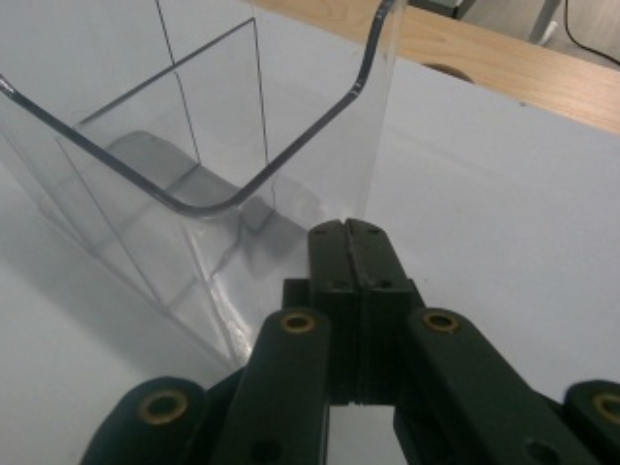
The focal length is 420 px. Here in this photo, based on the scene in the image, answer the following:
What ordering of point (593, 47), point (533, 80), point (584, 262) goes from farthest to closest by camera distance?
point (593, 47), point (533, 80), point (584, 262)

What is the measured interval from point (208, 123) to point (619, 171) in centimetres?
19.3

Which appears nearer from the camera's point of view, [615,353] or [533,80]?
[615,353]

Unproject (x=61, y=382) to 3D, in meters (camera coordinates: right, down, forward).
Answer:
(-0.080, 0.048, 0.133)

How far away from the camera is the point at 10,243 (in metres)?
0.16

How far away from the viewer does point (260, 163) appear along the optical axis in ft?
0.64

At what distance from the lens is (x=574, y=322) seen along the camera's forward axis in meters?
0.15

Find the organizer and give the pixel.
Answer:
[223, 109]

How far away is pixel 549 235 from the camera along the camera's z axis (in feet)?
0.56

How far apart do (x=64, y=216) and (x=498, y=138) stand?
0.19 meters

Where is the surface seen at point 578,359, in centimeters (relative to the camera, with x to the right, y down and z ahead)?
(8.9, 4.2, 14.0)

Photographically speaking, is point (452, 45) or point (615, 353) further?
point (452, 45)

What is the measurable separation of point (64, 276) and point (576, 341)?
0.603 ft

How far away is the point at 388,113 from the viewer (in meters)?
0.21

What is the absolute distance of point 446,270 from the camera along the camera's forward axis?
159mm

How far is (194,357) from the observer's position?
0.13m

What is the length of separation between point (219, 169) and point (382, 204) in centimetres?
7.4

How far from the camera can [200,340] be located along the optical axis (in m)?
0.14
